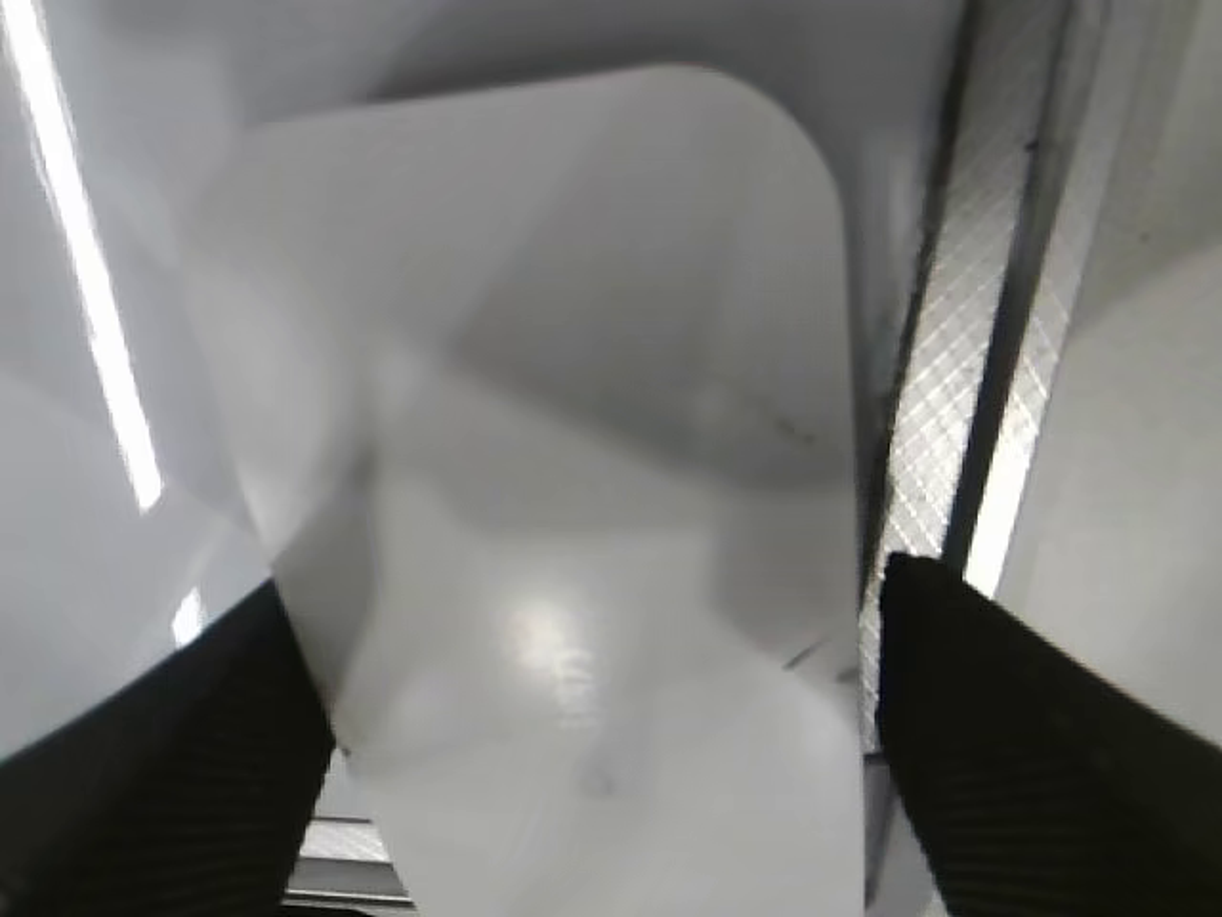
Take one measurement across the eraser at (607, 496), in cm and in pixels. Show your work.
True size ≈ 6.5 cm
Edges: (253, 509), (850, 488)
Size in the image = √((850 − 253)² + (509 − 488)²) = 597 px
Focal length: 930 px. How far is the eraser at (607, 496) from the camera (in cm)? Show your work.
Depth = focal length × true size ÷ size in the image = 930 × 6.5 ÷ 597 = 10.1 cm
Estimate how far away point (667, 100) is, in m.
0.09
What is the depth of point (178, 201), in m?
0.12
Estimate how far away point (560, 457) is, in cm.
9.9
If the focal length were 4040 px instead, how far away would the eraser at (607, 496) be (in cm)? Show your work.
Depth = focal length × true size ÷ size in the image = 4040 × 6.5 ÷ 597 = 44.0 cm
